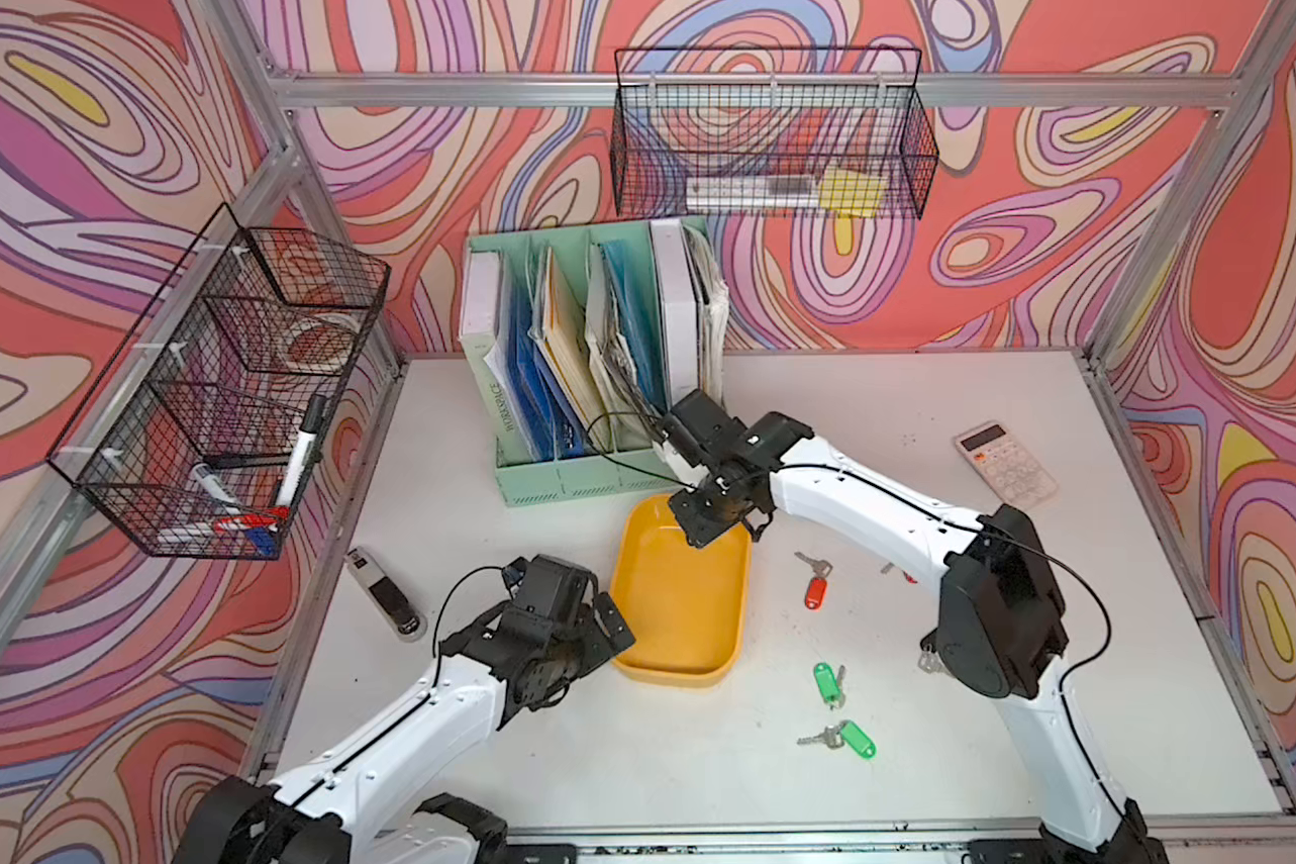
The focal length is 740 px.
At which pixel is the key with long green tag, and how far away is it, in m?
(830, 682), 0.889 m
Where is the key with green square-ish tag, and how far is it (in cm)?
(846, 733), 84.7 cm
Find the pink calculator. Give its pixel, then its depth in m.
(996, 448), 1.088 m
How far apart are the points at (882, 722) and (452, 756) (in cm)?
50.6
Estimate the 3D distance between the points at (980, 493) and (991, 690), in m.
0.530
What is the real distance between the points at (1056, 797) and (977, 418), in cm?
61.4
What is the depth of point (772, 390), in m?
1.215
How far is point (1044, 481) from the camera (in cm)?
106.0
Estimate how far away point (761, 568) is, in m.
0.984
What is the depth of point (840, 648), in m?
0.913
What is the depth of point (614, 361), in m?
0.925
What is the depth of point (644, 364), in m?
1.007
